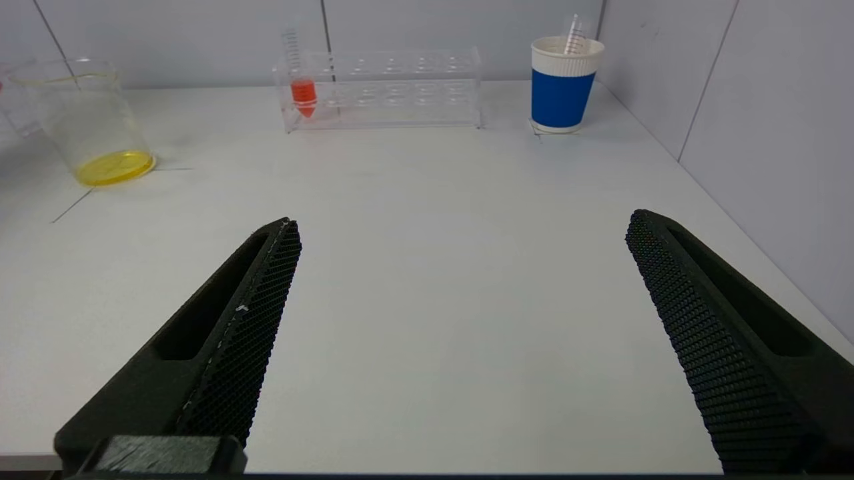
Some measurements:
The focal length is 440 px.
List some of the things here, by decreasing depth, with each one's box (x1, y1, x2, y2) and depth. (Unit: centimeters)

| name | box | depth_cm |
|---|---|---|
| clear test tube rack | [274, 47, 482, 133] | 60.0 |
| clear plastic tube | [282, 27, 317, 118] | 51.1 |
| clear plastic tube | [563, 14, 587, 55] | 49.0 |
| blue white paper cup | [531, 36, 604, 133] | 46.2 |
| clear plastic beaker | [9, 59, 155, 186] | 38.7 |

